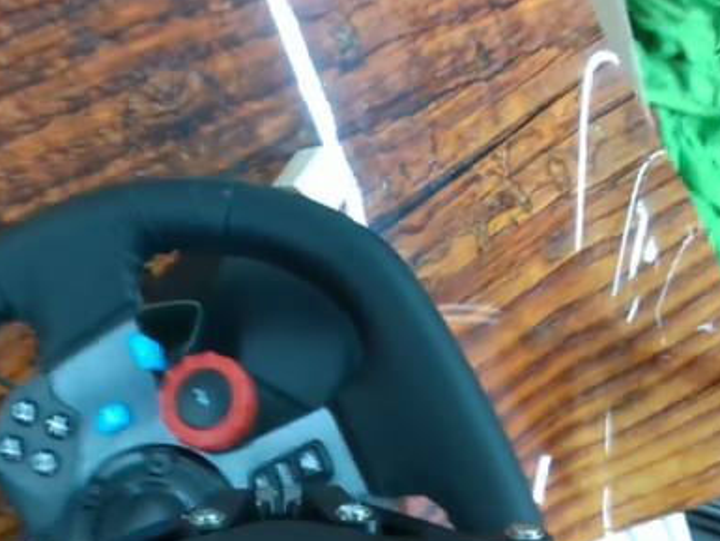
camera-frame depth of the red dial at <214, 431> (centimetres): 31
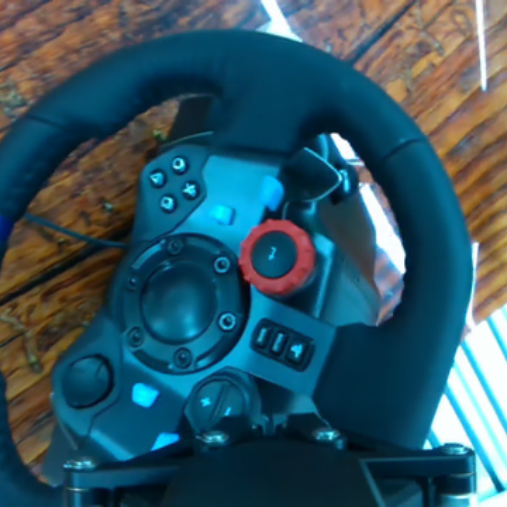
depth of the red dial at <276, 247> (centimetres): 30
